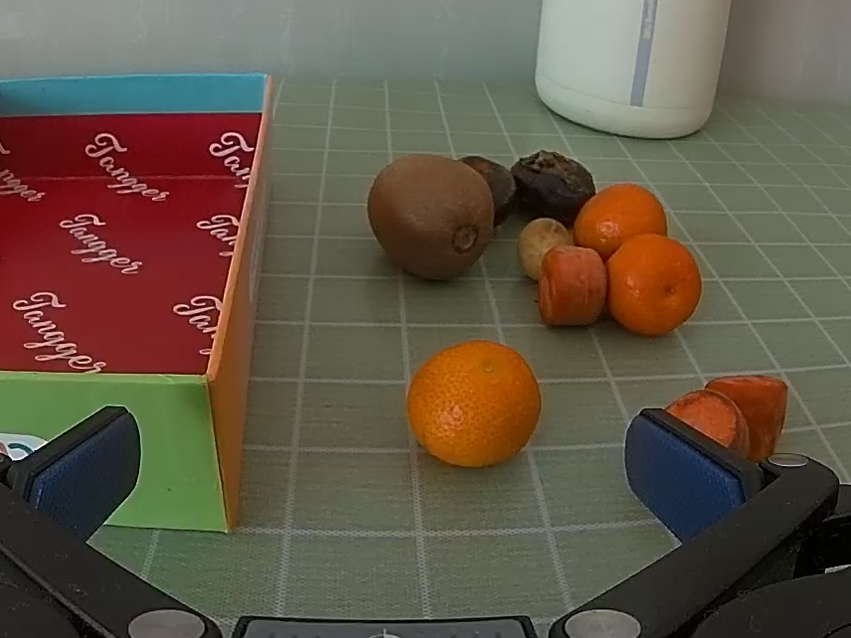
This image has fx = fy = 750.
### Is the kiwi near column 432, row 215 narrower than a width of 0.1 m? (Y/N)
Y.

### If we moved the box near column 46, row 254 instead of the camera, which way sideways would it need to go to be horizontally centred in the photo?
Right.

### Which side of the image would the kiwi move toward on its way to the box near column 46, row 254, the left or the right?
Left.

